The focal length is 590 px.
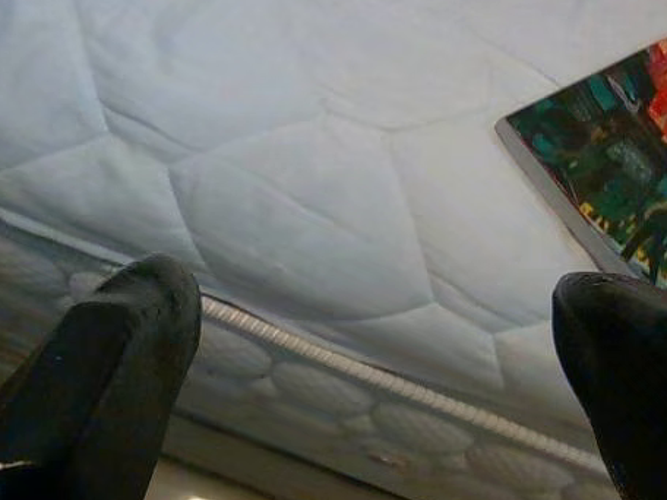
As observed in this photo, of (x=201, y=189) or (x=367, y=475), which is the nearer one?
(x=201, y=189)

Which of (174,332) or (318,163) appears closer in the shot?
(174,332)

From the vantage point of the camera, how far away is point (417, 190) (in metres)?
0.298

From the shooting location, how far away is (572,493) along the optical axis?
39.7 centimetres

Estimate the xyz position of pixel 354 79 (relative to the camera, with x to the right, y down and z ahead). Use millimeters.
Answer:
(11, -90, 310)

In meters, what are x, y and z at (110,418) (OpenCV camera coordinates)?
(-0.024, 0.018, 0.064)

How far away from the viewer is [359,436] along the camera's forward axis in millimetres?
428

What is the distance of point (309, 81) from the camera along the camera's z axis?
306mm

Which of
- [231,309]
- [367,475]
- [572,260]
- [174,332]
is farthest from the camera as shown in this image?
[367,475]

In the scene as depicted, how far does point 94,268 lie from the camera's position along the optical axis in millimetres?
344

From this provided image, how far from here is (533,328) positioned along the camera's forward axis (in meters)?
0.300

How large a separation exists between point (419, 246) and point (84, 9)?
20.9cm

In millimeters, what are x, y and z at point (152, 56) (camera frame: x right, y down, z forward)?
(-92, -99, 297)

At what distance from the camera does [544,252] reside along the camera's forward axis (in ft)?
0.971

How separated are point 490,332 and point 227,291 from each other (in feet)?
0.471

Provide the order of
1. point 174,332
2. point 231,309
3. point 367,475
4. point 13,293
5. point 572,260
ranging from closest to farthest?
point 174,332 → point 572,260 → point 231,309 → point 13,293 → point 367,475

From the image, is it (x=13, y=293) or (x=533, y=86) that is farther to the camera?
(x=13, y=293)

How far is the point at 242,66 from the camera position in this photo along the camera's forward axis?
0.302 meters

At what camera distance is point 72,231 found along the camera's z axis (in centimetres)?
32.3

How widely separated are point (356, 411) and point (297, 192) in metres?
0.170

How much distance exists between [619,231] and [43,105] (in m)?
0.294

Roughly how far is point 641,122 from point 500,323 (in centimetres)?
13.6

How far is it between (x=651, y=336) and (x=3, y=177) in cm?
32.0
